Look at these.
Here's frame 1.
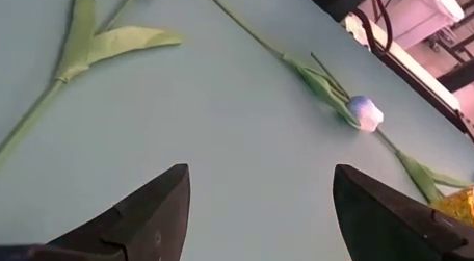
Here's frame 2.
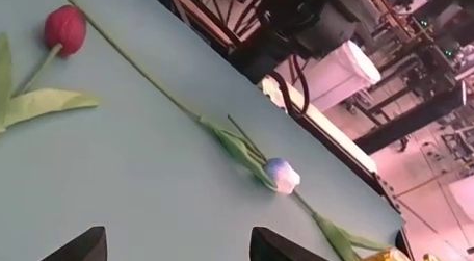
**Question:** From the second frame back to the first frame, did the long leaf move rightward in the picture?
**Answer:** Yes.

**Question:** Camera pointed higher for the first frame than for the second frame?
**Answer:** No.

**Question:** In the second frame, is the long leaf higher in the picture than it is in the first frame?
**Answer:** No.

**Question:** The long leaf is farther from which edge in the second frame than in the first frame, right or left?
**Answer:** Right.

